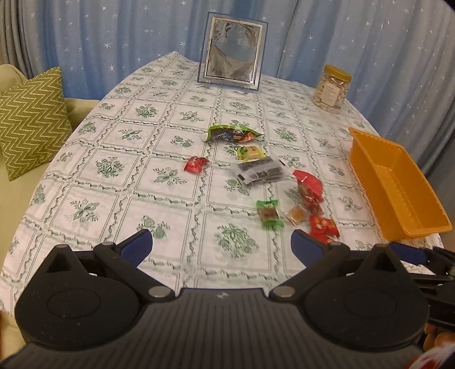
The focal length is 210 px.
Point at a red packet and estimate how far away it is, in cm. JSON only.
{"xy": [310, 186], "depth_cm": 27.9}
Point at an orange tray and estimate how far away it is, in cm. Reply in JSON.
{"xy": [389, 162], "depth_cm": 42.3}
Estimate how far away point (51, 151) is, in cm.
66.2
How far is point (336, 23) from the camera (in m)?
0.59
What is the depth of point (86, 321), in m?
0.04
